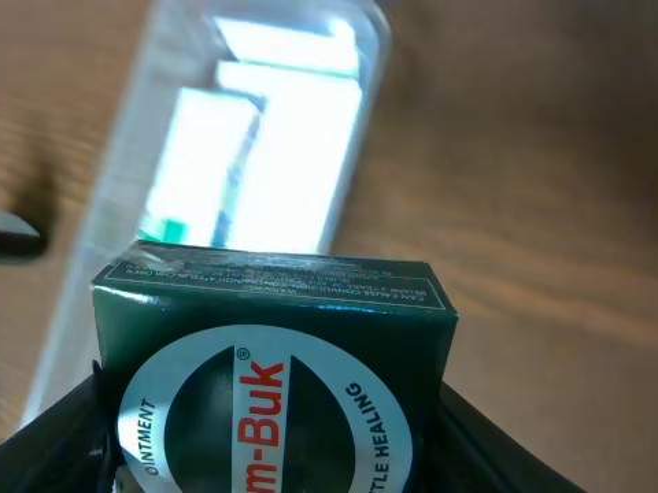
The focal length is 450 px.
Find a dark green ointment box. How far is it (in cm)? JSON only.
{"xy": [274, 351], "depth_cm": 7.1}
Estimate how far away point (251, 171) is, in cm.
28.4
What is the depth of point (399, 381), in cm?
7.1
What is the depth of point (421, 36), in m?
0.313
